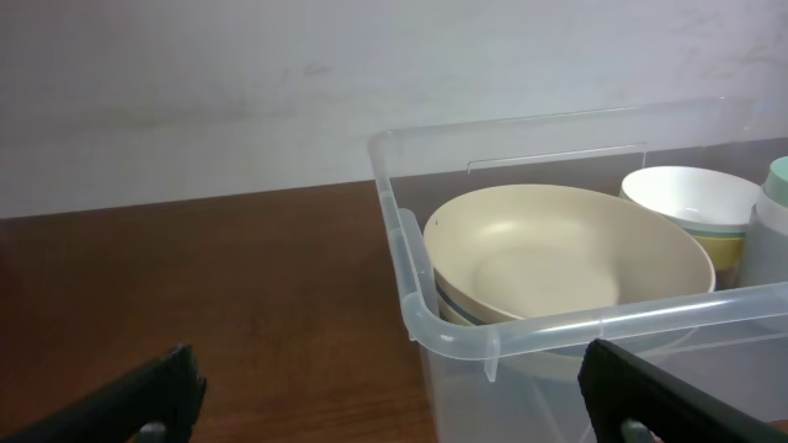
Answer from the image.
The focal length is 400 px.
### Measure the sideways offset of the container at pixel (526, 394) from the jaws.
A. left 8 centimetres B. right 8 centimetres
B. right 8 centimetres

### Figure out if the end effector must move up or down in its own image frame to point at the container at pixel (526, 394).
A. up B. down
B. down

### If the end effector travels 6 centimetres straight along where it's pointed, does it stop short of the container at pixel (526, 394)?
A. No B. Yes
B. Yes

